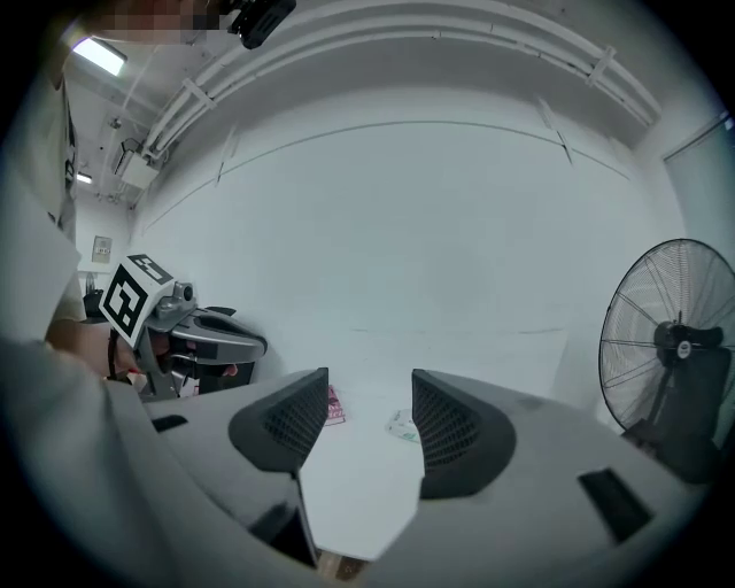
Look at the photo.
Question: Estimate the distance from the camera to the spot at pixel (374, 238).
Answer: Around 74.3 cm

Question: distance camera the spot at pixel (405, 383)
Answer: Around 69.5 cm

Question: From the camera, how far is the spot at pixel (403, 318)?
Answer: Around 70.7 cm

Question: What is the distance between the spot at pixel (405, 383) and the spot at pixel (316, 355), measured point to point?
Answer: Around 43.3 cm

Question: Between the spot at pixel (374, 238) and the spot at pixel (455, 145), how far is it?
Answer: Around 65.6 cm

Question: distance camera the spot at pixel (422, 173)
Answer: Around 70.8 cm

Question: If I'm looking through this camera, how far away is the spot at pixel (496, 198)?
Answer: Around 63.7 cm

